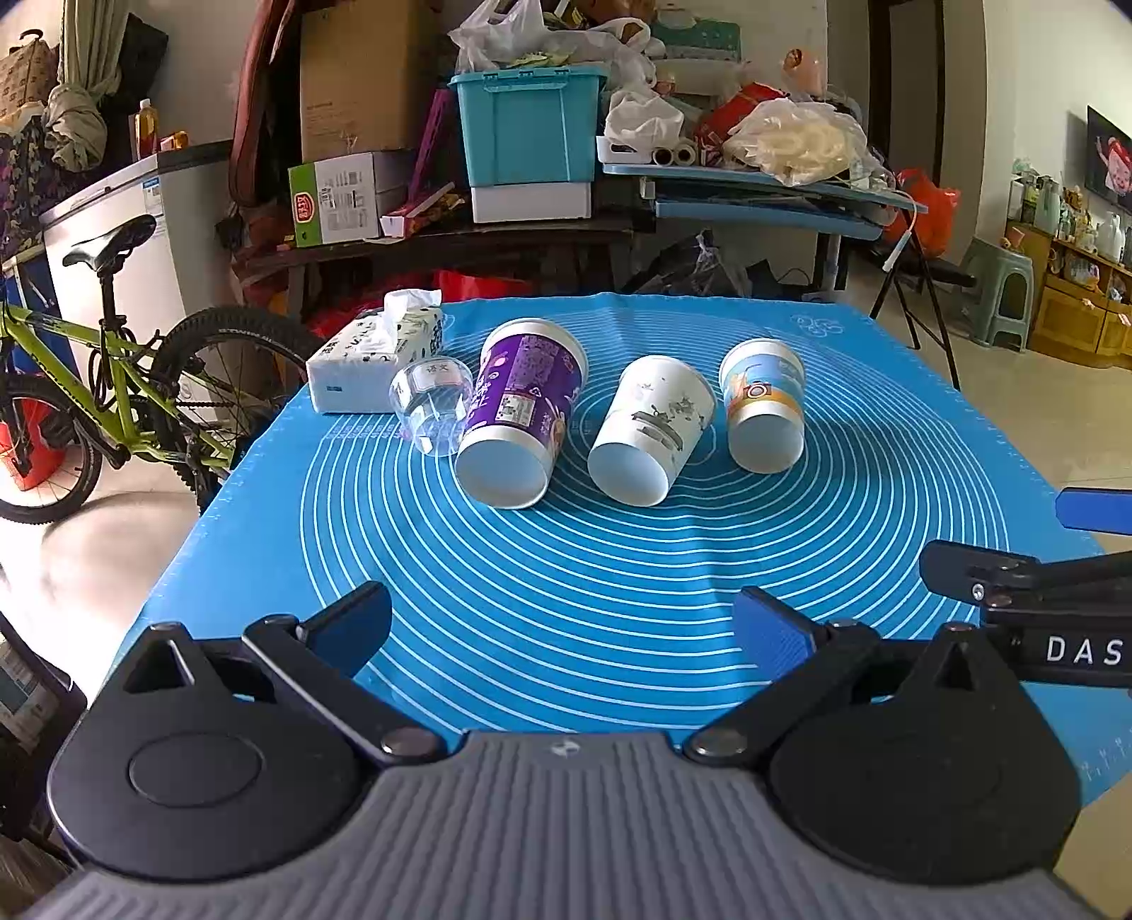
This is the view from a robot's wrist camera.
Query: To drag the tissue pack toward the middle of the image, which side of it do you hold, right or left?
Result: Right.
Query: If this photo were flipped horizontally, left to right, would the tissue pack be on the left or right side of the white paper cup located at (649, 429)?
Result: Right.
